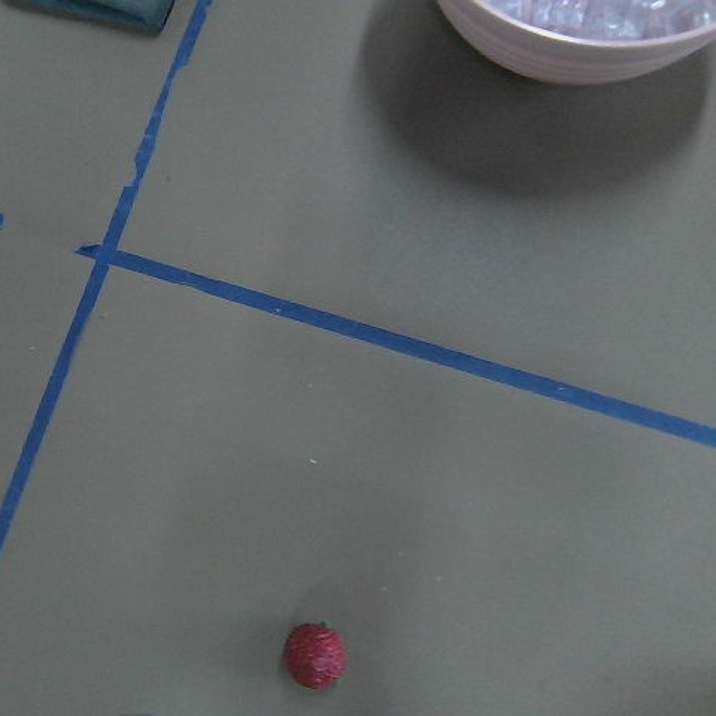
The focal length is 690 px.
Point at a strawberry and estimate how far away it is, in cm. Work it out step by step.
Pixel: (316, 654)
Endpoints: (282, 657), (345, 657)
Apparent size = 345 - 282 = 63 px
True size ≈ 3.2 cm
Distance from the camera = focal length · true size / apparent size = 690 · 3.2 / 63 = 35.0 cm
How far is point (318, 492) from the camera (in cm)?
38.4
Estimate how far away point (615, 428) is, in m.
0.375
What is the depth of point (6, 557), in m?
0.395
